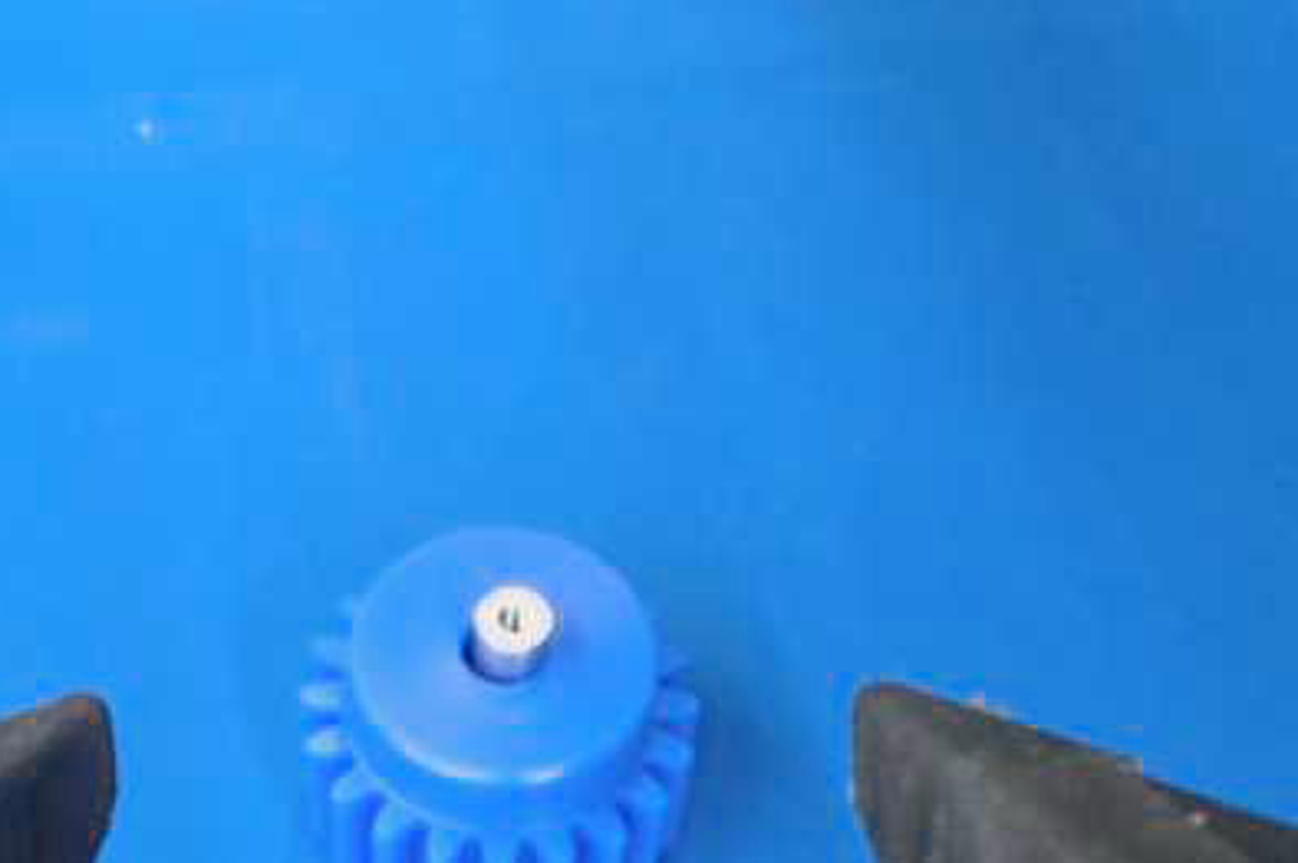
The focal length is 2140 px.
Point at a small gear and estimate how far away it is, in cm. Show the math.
Pixel: (499, 709)
Edge pixels: (304, 742), (693, 742)
Size in the image = 693 - 304 = 389 px
Actual size ≈ 6.2 cm
Depth = focal length * actual size / size in the image = 2140 * 6.2 / 389 = 34.1 cm
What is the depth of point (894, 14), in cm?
49.4
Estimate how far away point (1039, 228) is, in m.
0.46
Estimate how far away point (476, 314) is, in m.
0.43
